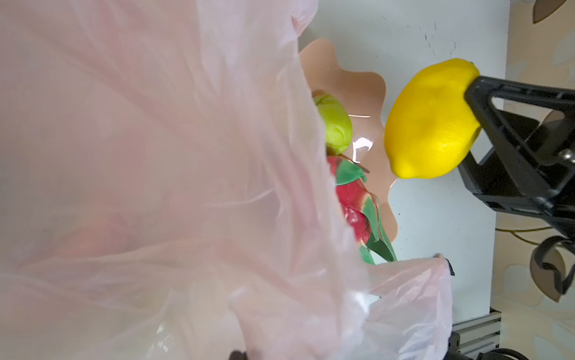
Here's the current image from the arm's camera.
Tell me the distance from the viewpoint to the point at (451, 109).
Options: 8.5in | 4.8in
8.5in
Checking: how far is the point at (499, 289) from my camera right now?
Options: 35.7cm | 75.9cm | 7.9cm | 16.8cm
75.9cm
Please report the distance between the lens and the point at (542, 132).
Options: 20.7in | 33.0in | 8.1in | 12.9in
8.1in
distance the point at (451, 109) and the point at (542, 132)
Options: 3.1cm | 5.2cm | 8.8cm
5.2cm
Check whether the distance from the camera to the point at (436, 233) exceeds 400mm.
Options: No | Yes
Yes
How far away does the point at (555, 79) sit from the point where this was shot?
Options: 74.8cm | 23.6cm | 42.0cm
74.8cm
